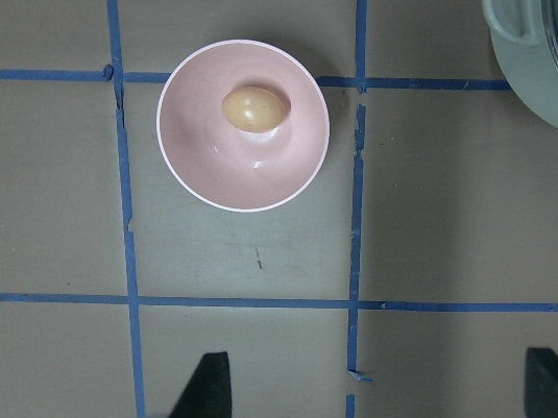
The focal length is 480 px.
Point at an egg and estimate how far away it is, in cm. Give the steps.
Position in the image: (252, 108)
Edge pixels: (222, 105), (286, 114)
Apparent size = √((286 − 222)² + (114 − 105)²) = 65 px
Physical size ≈ 6.1 cm
Depth = focal length × physical size ÷ apparent size = 480 × 6.1 ÷ 65 = 45.0 cm
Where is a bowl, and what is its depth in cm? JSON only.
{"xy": [203, 162], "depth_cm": 46.7}
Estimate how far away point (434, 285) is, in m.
0.524
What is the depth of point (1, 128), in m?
0.485
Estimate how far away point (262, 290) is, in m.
0.524
